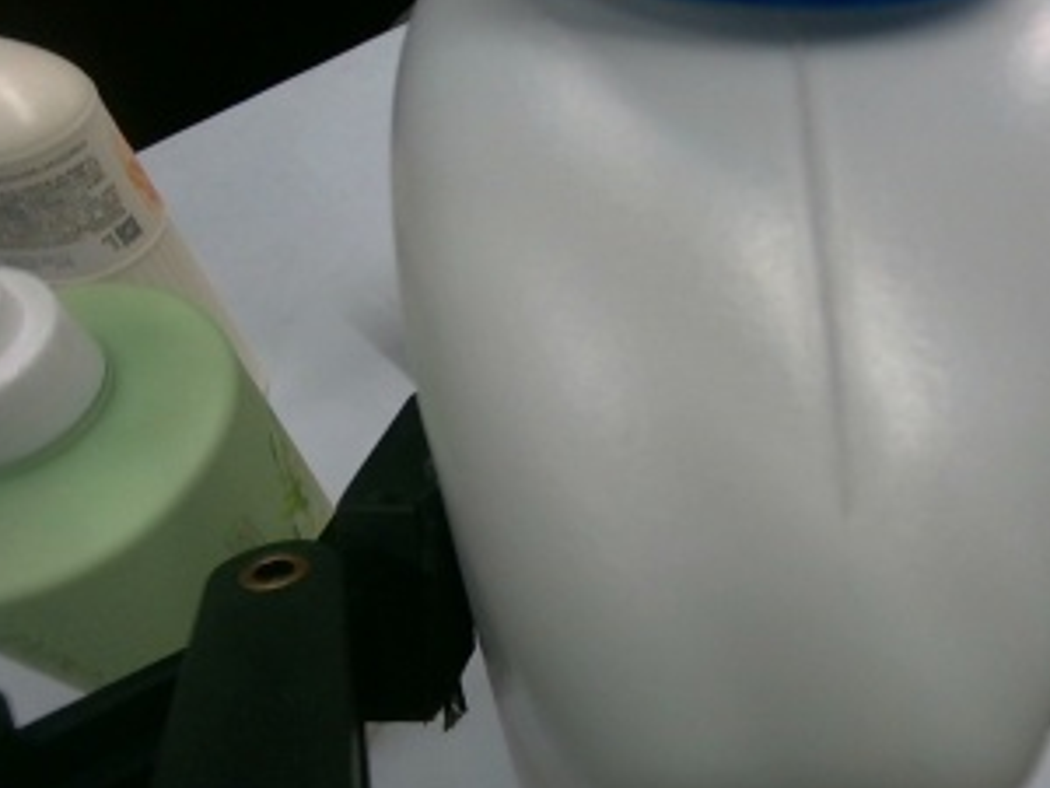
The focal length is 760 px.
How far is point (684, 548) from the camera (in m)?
0.061
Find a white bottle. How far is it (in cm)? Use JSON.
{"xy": [768, 204], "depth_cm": 6.3}
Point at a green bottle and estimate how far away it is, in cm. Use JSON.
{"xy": [89, 464], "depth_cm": 14.5}
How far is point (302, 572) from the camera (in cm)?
7.1
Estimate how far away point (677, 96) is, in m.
0.066
